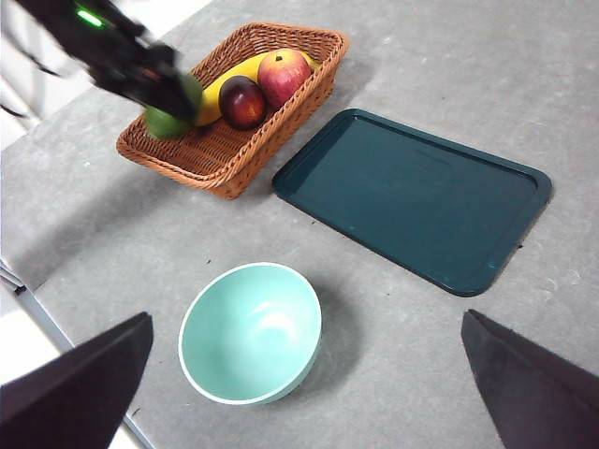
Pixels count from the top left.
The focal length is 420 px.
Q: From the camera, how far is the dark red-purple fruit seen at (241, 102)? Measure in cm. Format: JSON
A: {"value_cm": 52.4}
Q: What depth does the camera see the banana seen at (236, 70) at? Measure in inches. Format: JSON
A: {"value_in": 22.9}
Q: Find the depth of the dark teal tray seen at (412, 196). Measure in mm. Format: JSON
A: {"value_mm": 447}
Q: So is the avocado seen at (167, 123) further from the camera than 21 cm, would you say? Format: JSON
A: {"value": true}
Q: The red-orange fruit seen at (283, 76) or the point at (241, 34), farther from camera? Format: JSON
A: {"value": "point at (241, 34)"}
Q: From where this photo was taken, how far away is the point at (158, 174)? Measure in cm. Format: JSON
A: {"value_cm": 57.0}
